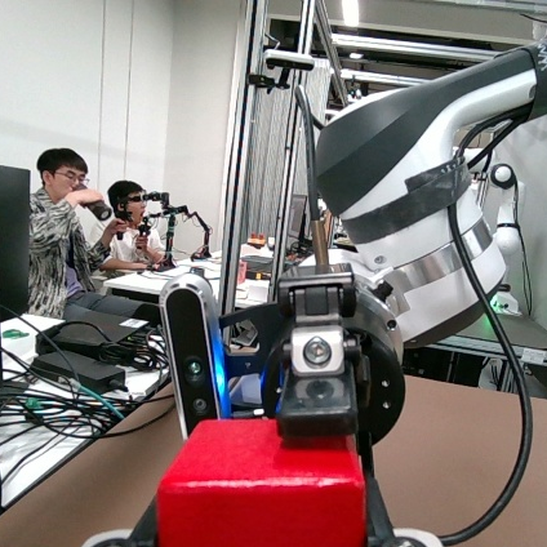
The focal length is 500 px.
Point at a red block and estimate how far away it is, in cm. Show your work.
Pixel: (263, 516)
Endpoints: (159, 519), (364, 519)
Apparent size = 364 − 159 = 205 px
Physical size ≈ 4.9 cm
Depth = focal length × physical size ÷ apparent size = 500 × 4.9 ÷ 205 = 12.0 cm
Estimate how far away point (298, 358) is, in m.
0.16
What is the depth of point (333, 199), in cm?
37.2
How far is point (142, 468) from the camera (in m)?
0.78
